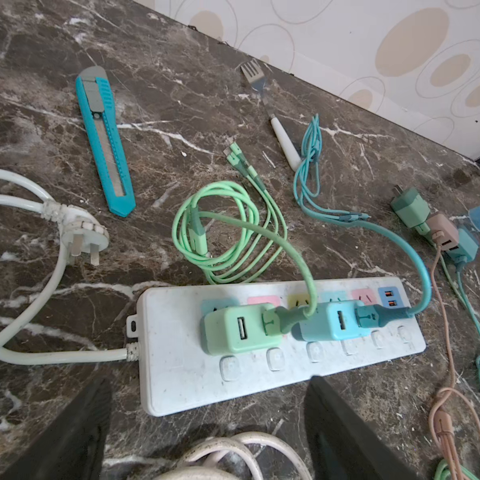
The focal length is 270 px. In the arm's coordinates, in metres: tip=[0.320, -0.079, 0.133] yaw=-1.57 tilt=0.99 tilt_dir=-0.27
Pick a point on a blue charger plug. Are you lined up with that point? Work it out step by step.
Blue charger plug: pixel (331, 324)
Spot straight below the gripper: (148, 392)
Error right in the picture ≈ 0.120 m
Error up in the picture ≈ 0.040 m
Picture right, in the arm's axes = (cos(yaw), sin(yaw)) = (cos(-1.57), sin(-1.57)) = (0.001, -1.000)
Picture up, in the arm's axes = (-sin(yaw), cos(yaw)) = (1.000, 0.001)
Move = error right * picture right + error up * picture up = 0.120 * (0.001, -1.000) + 0.040 * (1.000, 0.001) = (0.040, -0.120) m
New position = tip + move = (0.320, -0.079) + (0.040, -0.120) = (0.360, -0.199) m
Length of the move = sqrt(0.040^2 + (-0.120)^2) = 0.126 m
Lined up (within 0.02 m)? 0.126 >= 0.02, so no
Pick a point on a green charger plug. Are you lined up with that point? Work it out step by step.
Green charger plug: pixel (237, 328)
Spot straight below the gripper: (148, 392)
Error right in the picture ≈ 0.042 m
Error up in the picture ≈ 0.032 m
Picture right, in the arm's axes = (cos(yaw), sin(yaw)) = (cos(-1.57), sin(-1.57)) = (0.001, -1.000)
Picture up, in the arm's axes = (-sin(yaw), cos(yaw)) = (1.000, 0.001)
Move = error right * picture right + error up * picture up = 0.042 * (0.001, -1.000) + 0.032 * (1.000, 0.001) = (0.032, -0.042) m
New position = tip + move = (0.320, -0.079) + (0.032, -0.042) = (0.352, -0.121) m
Length of the move = sqrt(0.032^2 + (-0.042)^2) = 0.053 m
Lined up (within 0.02 m)? 0.053 >= 0.02, so no
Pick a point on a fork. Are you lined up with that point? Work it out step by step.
Fork: pixel (253, 75)
Spot straight below the gripper: (148, 392)
Error right in the picture ≈ 0.118 m
Error up in the picture ≈ 0.373 m
Picture right, in the arm's axes = (cos(yaw), sin(yaw)) = (cos(-1.57), sin(-1.57)) = (0.001, -1.000)
Picture up, in the arm's axes = (-sin(yaw), cos(yaw)) = (1.000, 0.001)
Move = error right * picture right + error up * picture up = 0.118 * (0.001, -1.000) + 0.373 * (1.000, 0.001) = (0.373, -0.118) m
New position = tip + move = (0.320, -0.079) + (0.373, -0.118) = (0.693, -0.197) m
Length of the move = sqrt(0.373^2 + (-0.118)^2) = 0.391 m
Lined up (within 0.02 m)? 0.391 >= 0.02, so no
